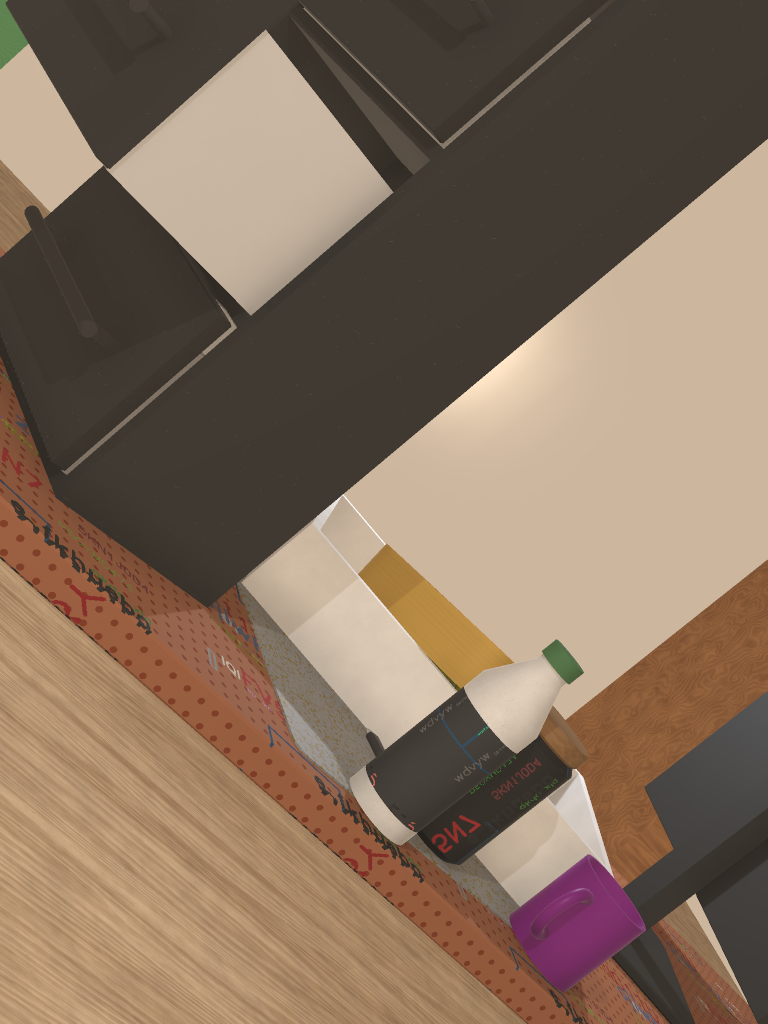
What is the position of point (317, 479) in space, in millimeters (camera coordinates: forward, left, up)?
(972, 46, 22)

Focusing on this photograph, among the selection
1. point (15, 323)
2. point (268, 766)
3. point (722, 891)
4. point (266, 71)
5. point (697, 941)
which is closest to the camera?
point (266, 71)

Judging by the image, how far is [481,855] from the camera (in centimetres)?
115.2

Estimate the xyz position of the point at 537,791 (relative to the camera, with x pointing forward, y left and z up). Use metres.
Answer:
(1.039, -0.113, -0.206)

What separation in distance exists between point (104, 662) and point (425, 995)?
0.923 metres

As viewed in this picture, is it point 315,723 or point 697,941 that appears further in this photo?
point 697,941

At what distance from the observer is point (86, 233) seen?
100.9cm

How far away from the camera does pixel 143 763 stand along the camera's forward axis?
2409 mm

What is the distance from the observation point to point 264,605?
3.719 ft

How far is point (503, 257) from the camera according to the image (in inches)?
36.16

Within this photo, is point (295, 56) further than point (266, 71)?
Yes

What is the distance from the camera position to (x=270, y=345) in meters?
0.887

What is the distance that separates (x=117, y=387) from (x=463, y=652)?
410 mm

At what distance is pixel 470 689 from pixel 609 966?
0.454 m

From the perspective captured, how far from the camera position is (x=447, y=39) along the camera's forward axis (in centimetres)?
89.6

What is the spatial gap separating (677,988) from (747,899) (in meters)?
0.166

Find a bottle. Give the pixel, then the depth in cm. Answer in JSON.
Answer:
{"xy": [461, 743], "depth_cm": 96.2}

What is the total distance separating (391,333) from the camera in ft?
3.017
